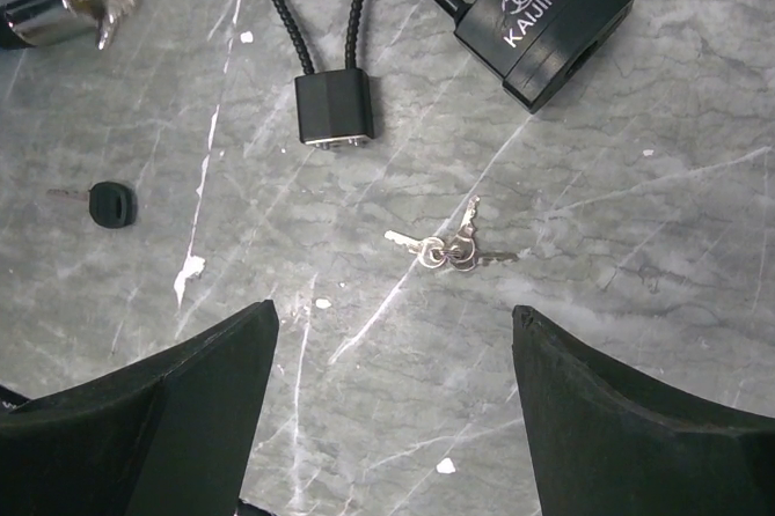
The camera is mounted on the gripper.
Viewed from the camera, which direction does the black padlock near column 539, row 21 move if it trades places with the key near column 109, row 198: right or left?
A) left
B) right
A
If the gripper moved sideways into the black padlock near column 539, row 21, which side of the gripper, left or right, would trail behind the contact, as the camera sees it?
A) right
B) left
B
If the photo is rotated 90 degrees clockwise, which ends up farther left: the black padlock near column 539, row 21 or the key near column 109, row 198?
A) the black padlock
B) the key
B
Going to the key near column 109, row 198 and then back again, does the gripper move leftward first, in the camera's view?
A) no
B) yes
B
